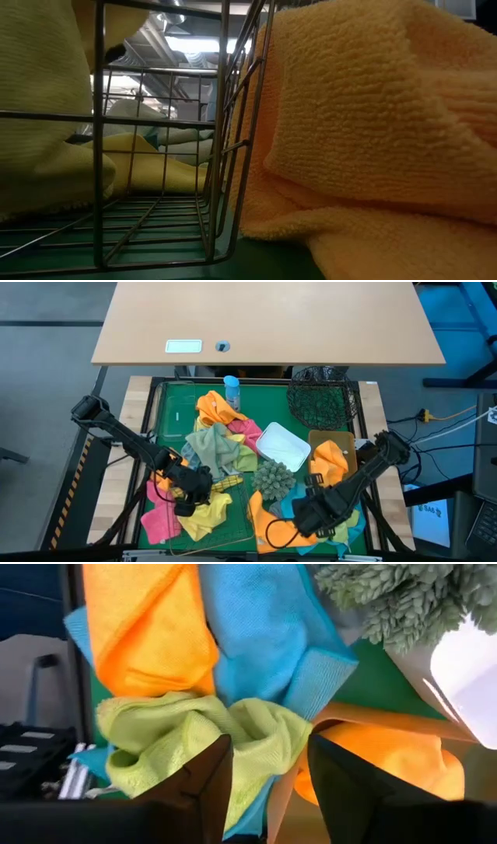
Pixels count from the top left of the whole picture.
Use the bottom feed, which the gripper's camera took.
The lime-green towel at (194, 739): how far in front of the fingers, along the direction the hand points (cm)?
The lime-green towel at (194, 739): 9.1 centimetres.
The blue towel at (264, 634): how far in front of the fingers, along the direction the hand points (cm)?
The blue towel at (264, 634): 11.3 centimetres.
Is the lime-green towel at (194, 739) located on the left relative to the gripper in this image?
Yes
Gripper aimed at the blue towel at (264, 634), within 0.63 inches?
No
